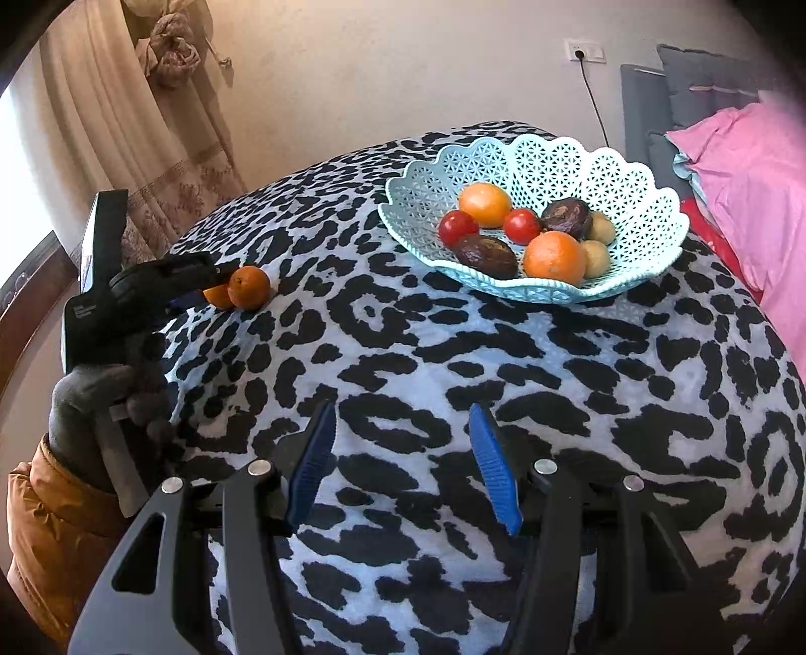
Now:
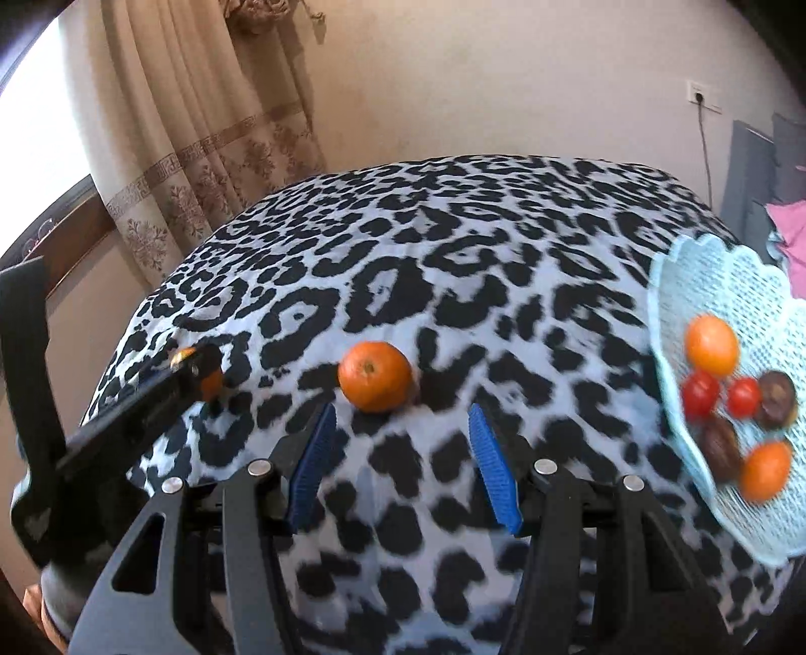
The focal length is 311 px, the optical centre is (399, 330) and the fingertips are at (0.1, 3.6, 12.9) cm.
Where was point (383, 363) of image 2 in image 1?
[248, 272]
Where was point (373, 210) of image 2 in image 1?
[267, 209]
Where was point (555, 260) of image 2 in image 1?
[373, 199]
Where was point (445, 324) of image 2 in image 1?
[296, 253]
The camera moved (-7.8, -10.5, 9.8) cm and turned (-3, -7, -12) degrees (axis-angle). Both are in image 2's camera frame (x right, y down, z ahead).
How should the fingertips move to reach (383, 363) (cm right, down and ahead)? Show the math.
Same point in image 1: (248, 272)
Lens distortion: too large to triangulate
Estimated depth ≈ 15.6 cm
Right of the camera = (x - centre x) * depth / focal length = (383 - 399) * 15.6 / 311 = -0.8 cm
Down from the camera = (y - centre y) * depth / focal length = (363 - 330) * 15.6 / 311 = 1.7 cm
From the fingertips = (right, down, depth) - fingertips = (-0.8, 1.7, 15.6) - (0.1, 3.6, 12.9) = (-0.9, -1.9, 2.7) cm
Is that point where the fingertips would close? no
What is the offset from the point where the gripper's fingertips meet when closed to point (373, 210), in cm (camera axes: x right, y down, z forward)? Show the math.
Same point in image 1: (267, 209)
Lens distortion: too large to triangulate
Estimated depth ≈ 32.8 cm
Right of the camera ≈ -2.9 cm
Down from the camera ≈ -13.5 cm
From the fingertips = (right, down, depth) - fingertips = (-2.9, -13.5, 32.8) - (0.1, 3.6, 12.9) = (-3.0, -17.1, 19.9) cm
Is that point where the fingertips would close? no
